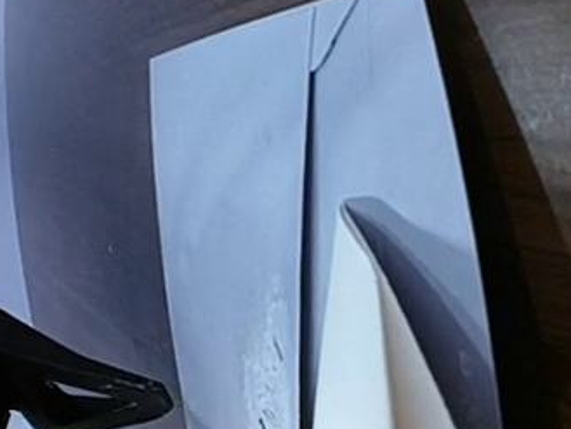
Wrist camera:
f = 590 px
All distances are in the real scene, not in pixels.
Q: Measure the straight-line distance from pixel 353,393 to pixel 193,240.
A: 8.6 centimetres.
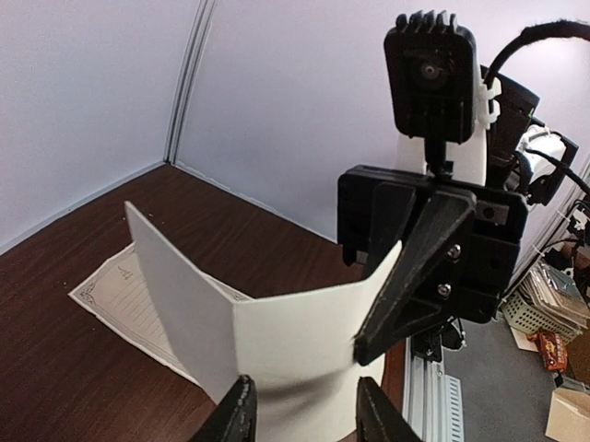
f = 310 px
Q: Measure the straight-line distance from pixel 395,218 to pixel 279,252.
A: 53.2 centimetres.
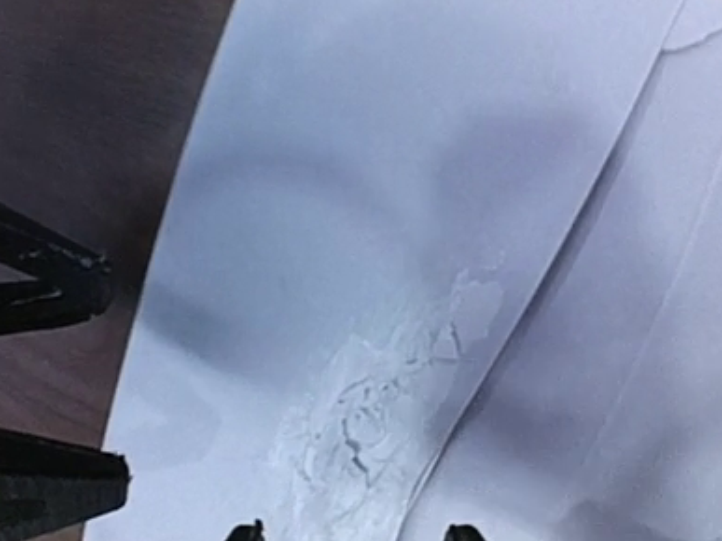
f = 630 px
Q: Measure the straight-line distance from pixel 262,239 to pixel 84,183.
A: 6.3 centimetres.
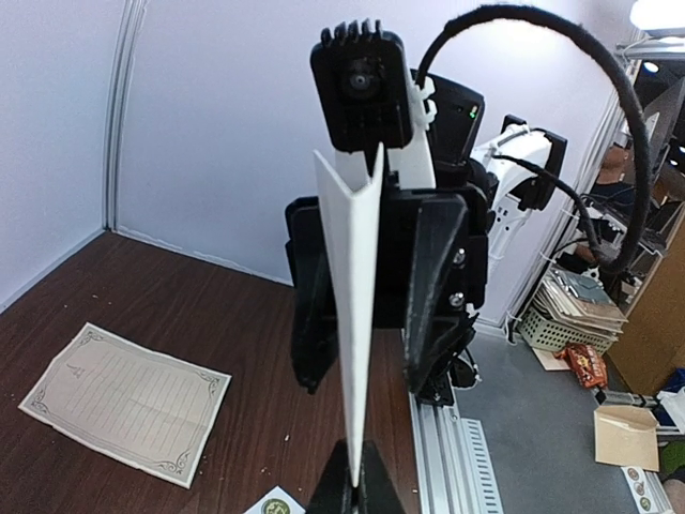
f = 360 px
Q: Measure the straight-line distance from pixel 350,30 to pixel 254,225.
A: 66.6 centimetres.
